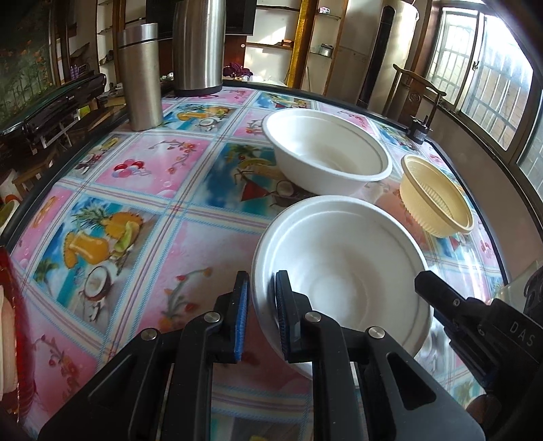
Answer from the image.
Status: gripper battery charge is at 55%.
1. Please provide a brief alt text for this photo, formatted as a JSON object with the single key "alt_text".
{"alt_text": "A black robotic gripper reaches towards bowls on a table."}
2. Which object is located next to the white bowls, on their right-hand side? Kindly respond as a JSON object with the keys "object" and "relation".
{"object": "pale yellow bowl", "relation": "next to the white bowls, on the right"}
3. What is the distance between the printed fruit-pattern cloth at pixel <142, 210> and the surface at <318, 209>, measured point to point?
Best guess: 16.4 centimetres.
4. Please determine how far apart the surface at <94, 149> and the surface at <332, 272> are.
Roughly 37.7 centimetres in a straight line.
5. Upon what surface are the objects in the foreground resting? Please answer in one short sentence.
They are resting on a table covered with a colourful, fruit-patterned cloth.
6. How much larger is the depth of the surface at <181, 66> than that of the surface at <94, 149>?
Depth difference is 11.0 centimetres.
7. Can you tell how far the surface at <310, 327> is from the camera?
It's roughly 7.1 centimetres from the lens.
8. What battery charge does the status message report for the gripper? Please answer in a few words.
55%
